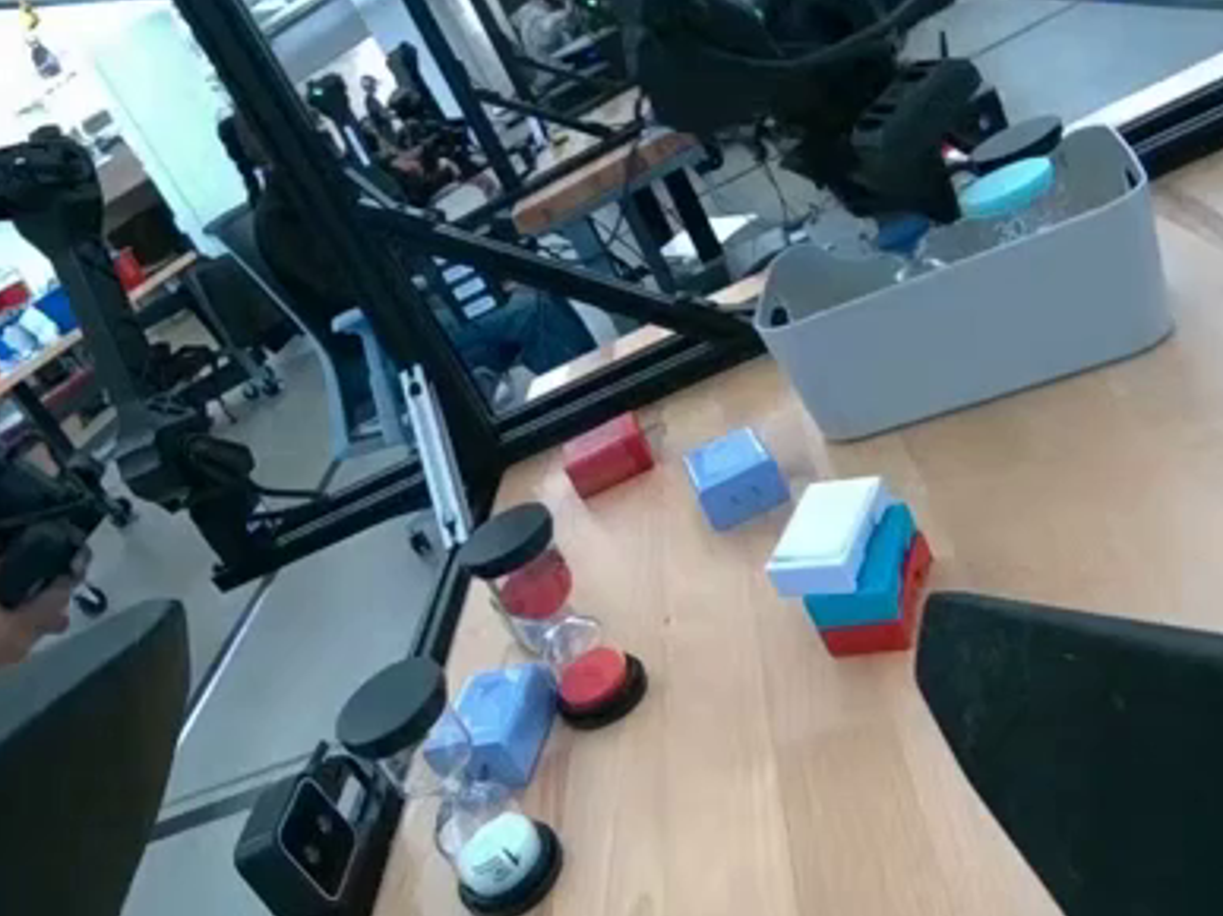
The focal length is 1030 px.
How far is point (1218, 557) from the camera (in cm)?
36.8
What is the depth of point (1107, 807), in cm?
8.1
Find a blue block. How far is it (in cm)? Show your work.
Pixel: (731, 469)
Edges: (718, 441), (753, 515)
Size in pixels = √((753 - 718)² + (515 - 441)²) = 82 px
True size ≈ 4.8 cm
Depth = focal length × true size / size in pixels = 1030 × 4.8 / 82 = 60.3 cm
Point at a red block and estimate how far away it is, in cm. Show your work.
Pixel: (611, 456)
Edges: (567, 473), (642, 439)
Size in pixels = √((642 - 567)² + (473 - 439)²) = 82 px
True size ≈ 5.5 cm
Depth = focal length × true size / size in pixels = 1030 × 5.5 / 82 = 69.1 cm
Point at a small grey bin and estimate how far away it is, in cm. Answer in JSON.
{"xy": [1038, 304], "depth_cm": 50.3}
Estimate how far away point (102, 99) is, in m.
4.61
